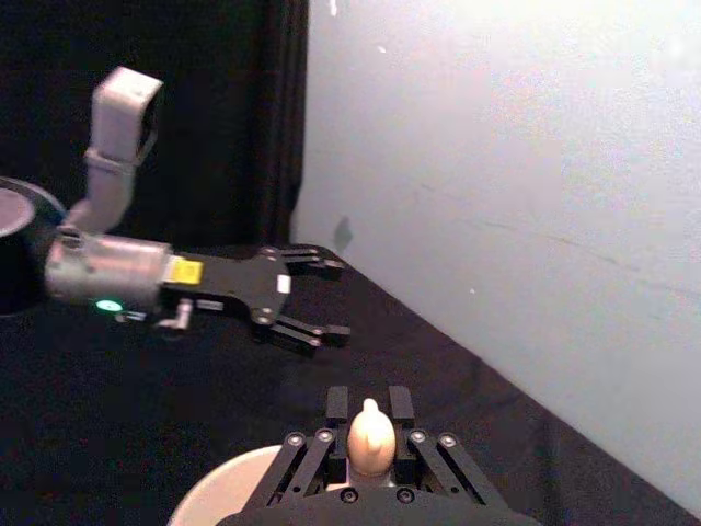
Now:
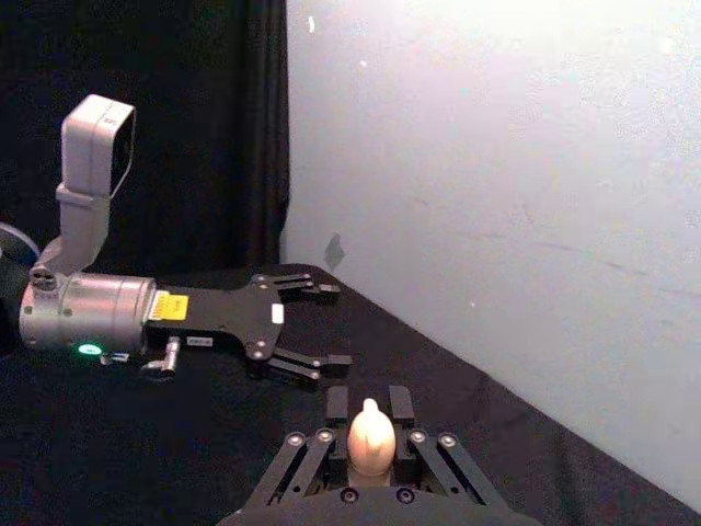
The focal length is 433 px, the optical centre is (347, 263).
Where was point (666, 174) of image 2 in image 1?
[664, 174]
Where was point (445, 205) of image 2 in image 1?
[452, 194]
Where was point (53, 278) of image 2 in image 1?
[79, 237]
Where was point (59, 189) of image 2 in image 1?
[88, 153]
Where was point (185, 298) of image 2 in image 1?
[199, 264]
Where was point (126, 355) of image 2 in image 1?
[143, 315]
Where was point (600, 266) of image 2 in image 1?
[596, 260]
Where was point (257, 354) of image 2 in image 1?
[262, 320]
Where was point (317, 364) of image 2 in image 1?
[318, 332]
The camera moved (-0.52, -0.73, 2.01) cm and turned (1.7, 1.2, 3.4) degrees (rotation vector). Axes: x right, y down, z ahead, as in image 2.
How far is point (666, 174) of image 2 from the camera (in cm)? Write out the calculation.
In image 1: (664, 174)
Lens distortion: small
Corrected for the turn = (664, 174) rotated by (-1.7, -1.2, -3.4) degrees = (643, 171)
Disparity in x = 643 − 666 = -23 px
Pixels from centre = 643 − 347 = 296 px
Depth = (focal length × move right − pixels from centre × move ahead) / disparity = (433 × (-0.52) − 296 × 2.01) / (-23) = (-225.16 − 594.96) / (-23) = -820.12 / (-23) = 35.7 cm
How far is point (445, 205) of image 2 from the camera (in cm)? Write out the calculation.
In image 1: (452, 194)
Lens distortion: small
Corrected for the turn = (452, 194) rotated by (-1.7, -1.2, -3.4) degrees = (438, 202)
Disparity in x = 438 − 445 = -7 px, too small to triangulate
Depth by eye ≈ 56.7 cm
